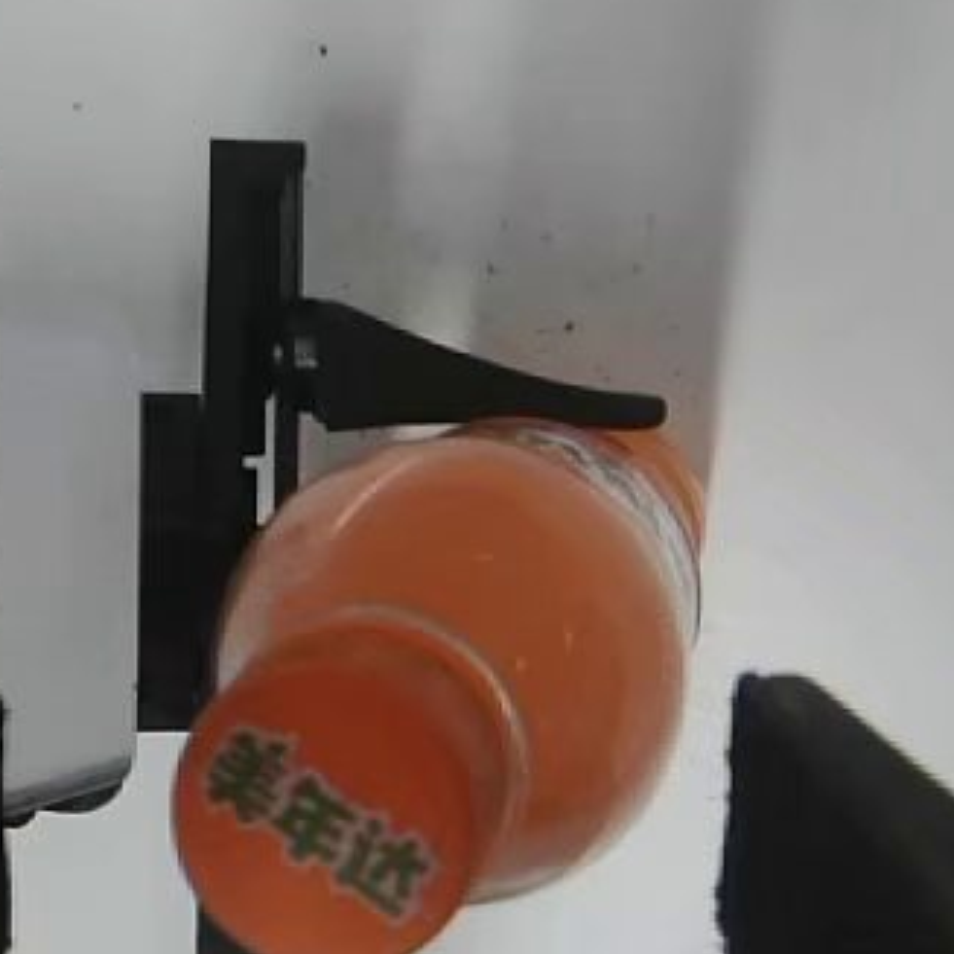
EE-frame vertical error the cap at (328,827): Down by 0.5 cm
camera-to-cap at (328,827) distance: 12.5 cm
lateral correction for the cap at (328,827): Left by 0.4 cm
